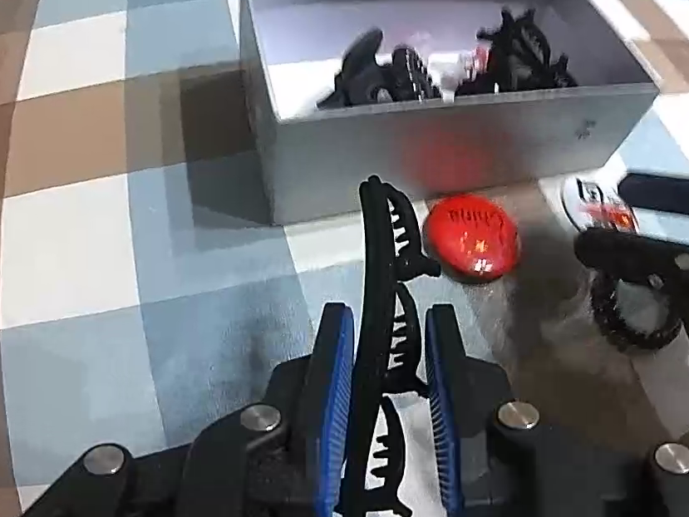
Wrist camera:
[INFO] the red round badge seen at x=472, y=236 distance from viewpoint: 21.4cm.
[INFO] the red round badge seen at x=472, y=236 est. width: 4.3cm.
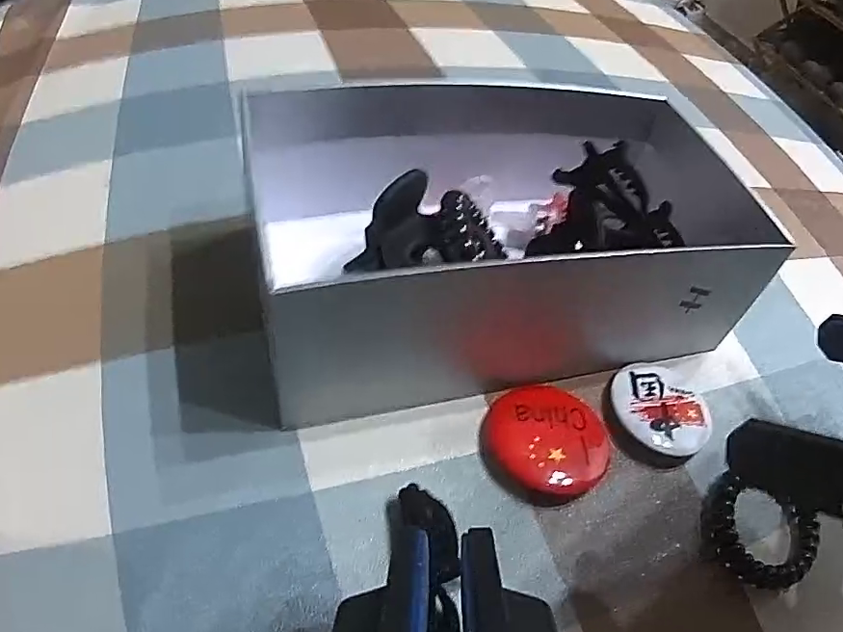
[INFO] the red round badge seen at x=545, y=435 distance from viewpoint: 18.8cm.
